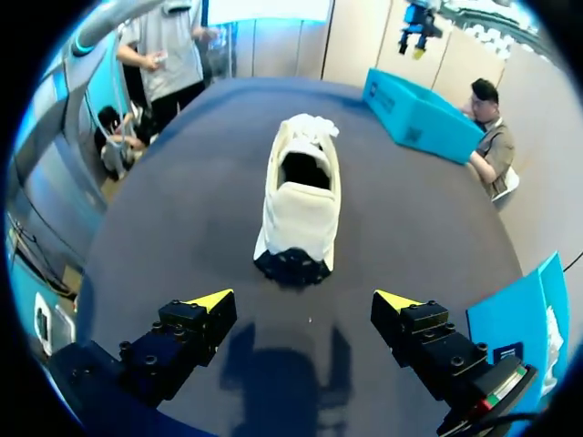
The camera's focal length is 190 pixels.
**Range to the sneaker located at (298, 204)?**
12.8 cm

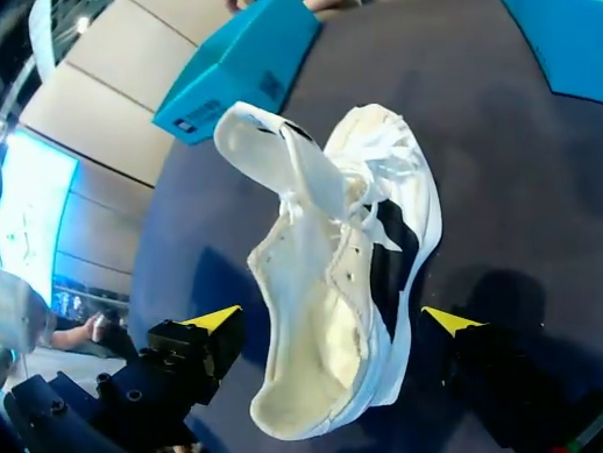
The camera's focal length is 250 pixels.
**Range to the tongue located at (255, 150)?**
12.7 cm

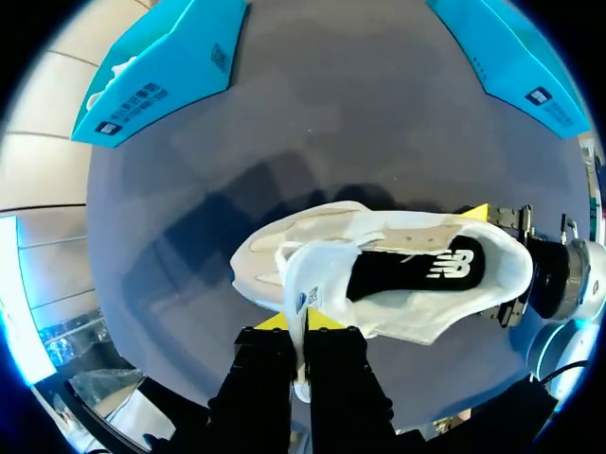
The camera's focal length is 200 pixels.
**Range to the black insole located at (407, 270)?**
17.0 cm

